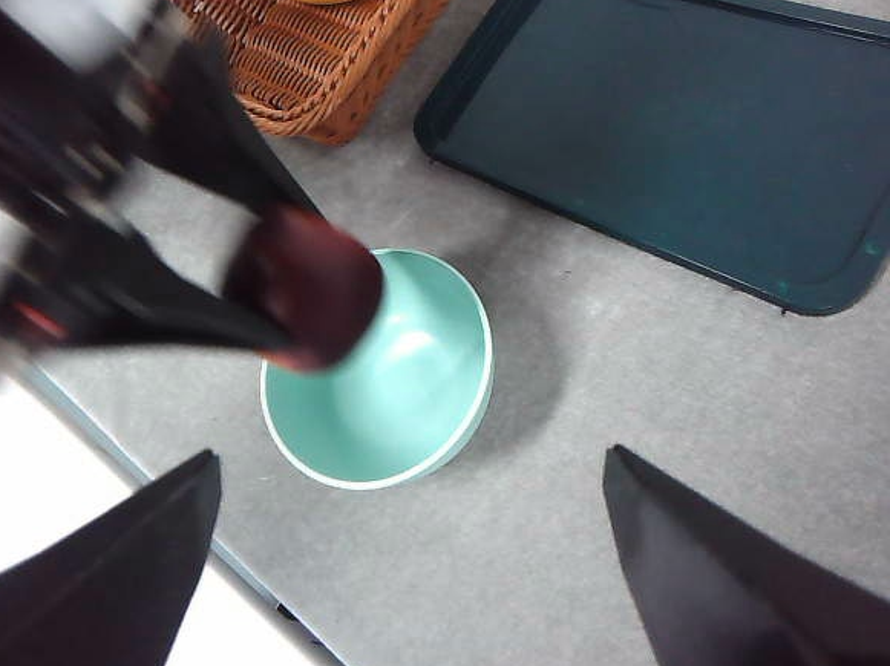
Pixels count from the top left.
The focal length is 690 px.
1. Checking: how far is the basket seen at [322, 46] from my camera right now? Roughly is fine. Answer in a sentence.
From the viewpoint of this photo, the basket is 499 millimeters away.
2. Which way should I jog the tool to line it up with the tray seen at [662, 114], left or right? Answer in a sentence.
To line up with the tray, the gripper must shift right.
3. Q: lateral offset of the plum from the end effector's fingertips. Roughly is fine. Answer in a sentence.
Relative to the jaws, the side-to-side position of the plum is 36 millimeters to the left.
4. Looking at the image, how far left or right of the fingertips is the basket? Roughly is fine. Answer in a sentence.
Laterally, the basket lies away from the gripper tips by 65 millimeters to the left.
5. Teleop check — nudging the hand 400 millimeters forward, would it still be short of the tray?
no
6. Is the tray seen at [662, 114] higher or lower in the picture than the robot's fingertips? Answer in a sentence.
In the picture, the tray seen at [662, 114] appears higher than the robot's fingertips.
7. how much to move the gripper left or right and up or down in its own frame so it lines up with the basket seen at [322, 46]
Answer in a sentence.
In the tool frame, pointing the fingers straight at the basket seen at [322, 46] calls for a shift of 65 millimeters to the left and 65 millimeters up.
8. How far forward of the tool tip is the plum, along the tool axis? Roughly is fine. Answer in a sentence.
Only counting the approach direction, the plum is forward of the fingertip plane by 121 millimeters.
